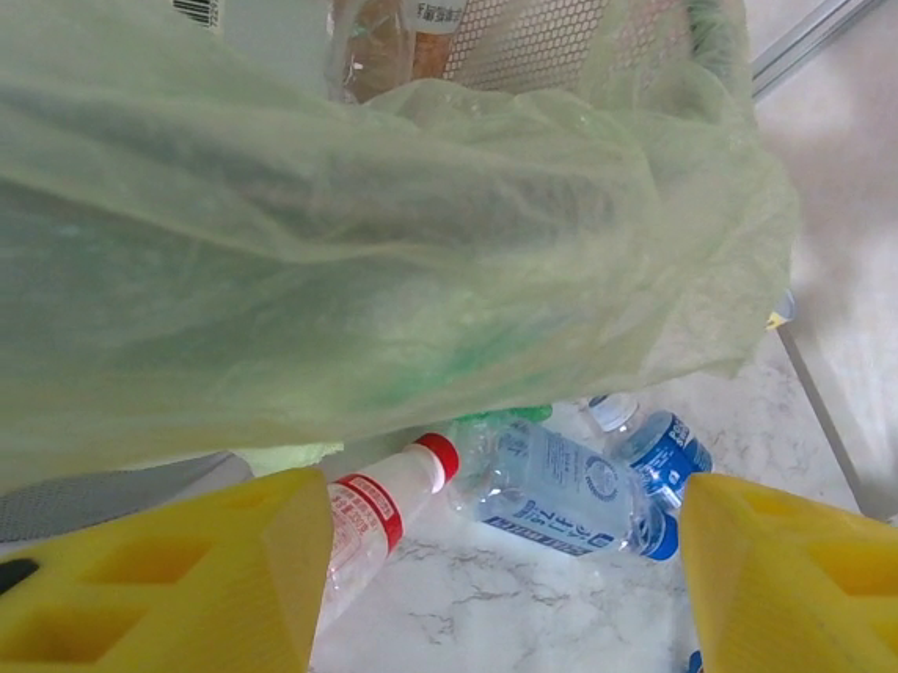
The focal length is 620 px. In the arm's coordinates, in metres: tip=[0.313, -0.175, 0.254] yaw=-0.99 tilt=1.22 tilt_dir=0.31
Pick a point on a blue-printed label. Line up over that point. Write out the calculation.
Blue-printed label: at (558, 494)
Where the gripper would land: (166, 648)
Error right in the image ≈ 0.171 m
Error up in the image ≈ 0.087 m
Image right, in the arm's axes = (cos(yaw), sin(yaw)) = (cos(-0.99), sin(-0.99)) = (0.549, -0.836)
Image up, in the arm's axes = (-sin(yaw), cos(yaw)) = (0.836, 0.549)
Move = error right × image right + error up × image up = 0.171 × (0.549, -0.836) + 0.087 × (0.836, 0.549) = (0.167, -0.095) m
New position = tip + move = (0.313, -0.175) + (0.167, -0.095) = (0.480, -0.270) m
Distance to move = √(0.167² + (-0.095)²) = 0.192 m
Already lined up (within 0.02 m)? 0.192 ≥ 0.02, so no
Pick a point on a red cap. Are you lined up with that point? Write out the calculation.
Red cap: at (445, 455)
Where the gripper would land: (166, 648)
Error right in the image ≈ 0.111 m
Error up in the image ≈ 0.104 m
Image right, in the arm's axes = (cos(yaw), sin(yaw)) = (cos(-0.99), sin(-0.99)) = (0.549, -0.836)
Image up, in the arm's axes = (-sin(yaw), cos(yaw)) = (0.836, 0.549)
Move = error right × image right + error up × image up = 0.111 × (0.549, -0.836) + 0.104 × (0.836, 0.549) = (0.148, -0.036) m
New position = tip + move = (0.313, -0.175) + (0.148, -0.036) = (0.461, -0.211) m
Distance to move = √(0.148² + (-0.036)²) = 0.152 m
Lined up (within 0.02 m)? 0.152 ≥ 0.02, so no
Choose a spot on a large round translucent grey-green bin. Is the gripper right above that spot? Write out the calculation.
Large round translucent grey-green bin: at (550, 8)
Where the gripper would land: (166, 648)
Error right in the image ≈ 0.018 m
Error up in the image ≈ 0.172 m
Image right, in the arm's axes = (cos(yaw), sin(yaw)) = (cos(-0.99), sin(-0.99)) = (0.549, -0.836)
Image up, in the arm's axes = (-sin(yaw), cos(yaw)) = (0.836, 0.549)
Move = error right × image right + error up × image up = 0.018 × (0.549, -0.836) + 0.172 × (0.836, 0.549) = (0.154, 0.079) m
New position = tip + move = (0.313, -0.175) + (0.154, 0.079) = (0.467, -0.096) m
Distance to move = √(0.154² + 0.079²) = 0.173 m
Lined up (within 0.02 m)? 0.173 ≥ 0.02, so no
